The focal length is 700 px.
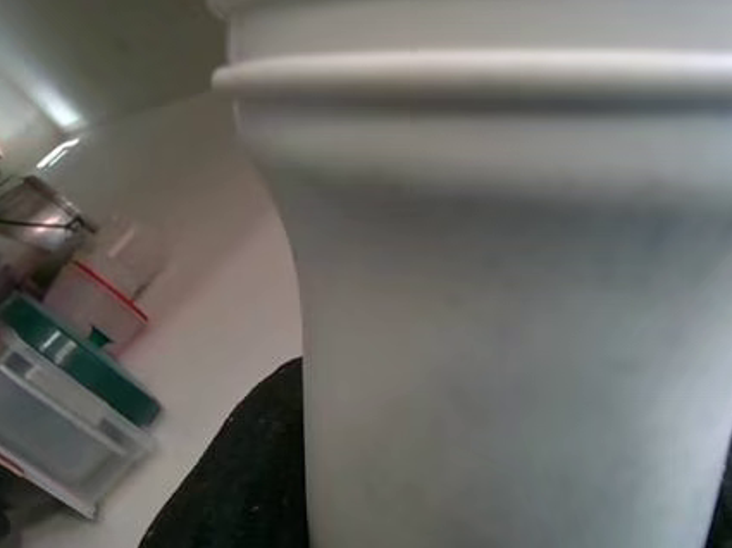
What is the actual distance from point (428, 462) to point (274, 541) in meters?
0.02

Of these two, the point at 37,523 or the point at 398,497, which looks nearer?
the point at 398,497

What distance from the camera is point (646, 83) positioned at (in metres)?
0.05

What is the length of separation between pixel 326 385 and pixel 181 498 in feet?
0.06

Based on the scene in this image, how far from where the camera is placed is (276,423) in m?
0.07

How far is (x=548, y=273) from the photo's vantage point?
0.06 m

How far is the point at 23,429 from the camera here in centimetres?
84.4

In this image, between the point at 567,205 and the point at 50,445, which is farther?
the point at 50,445

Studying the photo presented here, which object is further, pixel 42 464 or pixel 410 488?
pixel 42 464

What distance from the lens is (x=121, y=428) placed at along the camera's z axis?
0.88 metres

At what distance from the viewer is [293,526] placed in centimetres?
6.4

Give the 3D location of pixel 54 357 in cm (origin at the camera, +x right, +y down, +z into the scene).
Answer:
(-37.1, 10.1, 84.5)

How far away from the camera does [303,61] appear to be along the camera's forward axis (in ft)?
0.20

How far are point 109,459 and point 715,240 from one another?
930 millimetres

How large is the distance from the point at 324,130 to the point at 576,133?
0.85 inches

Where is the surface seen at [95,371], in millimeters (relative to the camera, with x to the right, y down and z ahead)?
(-329, 120, 861)

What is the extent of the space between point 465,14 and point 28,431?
916mm

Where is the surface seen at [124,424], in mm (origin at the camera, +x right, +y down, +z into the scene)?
(-301, 190, 879)

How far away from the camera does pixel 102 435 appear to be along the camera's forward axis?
86.8cm

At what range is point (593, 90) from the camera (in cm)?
5.3
